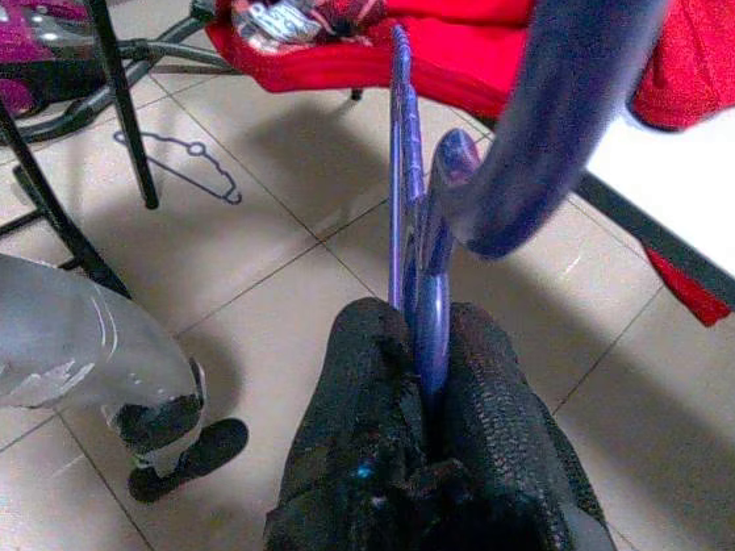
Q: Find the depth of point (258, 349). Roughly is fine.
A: about 0.88 m
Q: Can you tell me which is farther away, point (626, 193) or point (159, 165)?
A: point (159, 165)
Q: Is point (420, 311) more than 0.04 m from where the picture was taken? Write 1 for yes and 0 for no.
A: 1
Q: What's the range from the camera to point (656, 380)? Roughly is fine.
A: about 0.94 m
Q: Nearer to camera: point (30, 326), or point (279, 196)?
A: point (30, 326)
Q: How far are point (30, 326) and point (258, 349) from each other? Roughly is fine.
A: about 0.55 m
